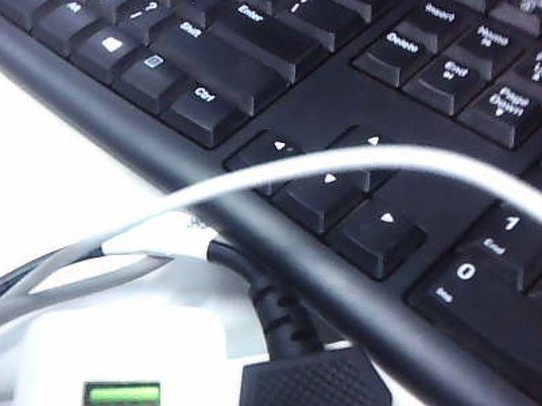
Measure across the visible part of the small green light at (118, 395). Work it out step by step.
True size ~ 1.2 cm
Opposite edges: (82, 396), (160, 394)
Apparent size = sqrt((160 - 82)**2 + (396 - 394)**2) = 78 px
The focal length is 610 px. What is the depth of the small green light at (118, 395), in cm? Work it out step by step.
Distance from the camera = focal length * true size / apparent size = 610 * 1.2 / 78 = 9.4 cm
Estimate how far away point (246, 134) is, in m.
0.187
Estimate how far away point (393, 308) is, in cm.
15.1
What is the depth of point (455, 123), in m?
0.179
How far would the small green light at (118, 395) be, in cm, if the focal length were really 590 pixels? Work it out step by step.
Distance from the camera = focal length * true size / apparent size = 590 * 1.2 / 78 = 9.1 cm
